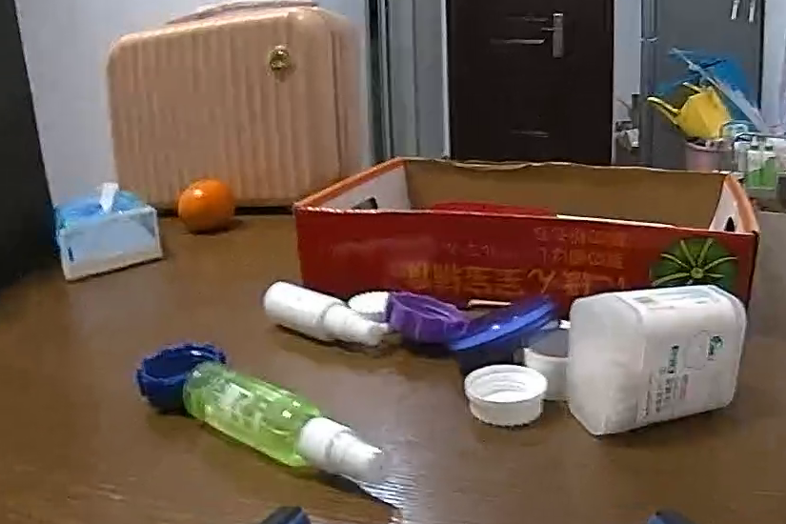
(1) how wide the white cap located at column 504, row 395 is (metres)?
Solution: About 0.04 metres.
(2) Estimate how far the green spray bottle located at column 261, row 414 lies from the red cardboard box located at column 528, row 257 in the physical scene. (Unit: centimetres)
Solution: About 22 centimetres.
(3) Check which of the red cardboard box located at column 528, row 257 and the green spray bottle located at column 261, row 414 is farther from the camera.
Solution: The red cardboard box.
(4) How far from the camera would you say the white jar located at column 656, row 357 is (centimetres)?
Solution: About 33 centimetres.
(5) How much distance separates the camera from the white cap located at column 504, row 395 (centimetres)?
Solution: About 36 centimetres.
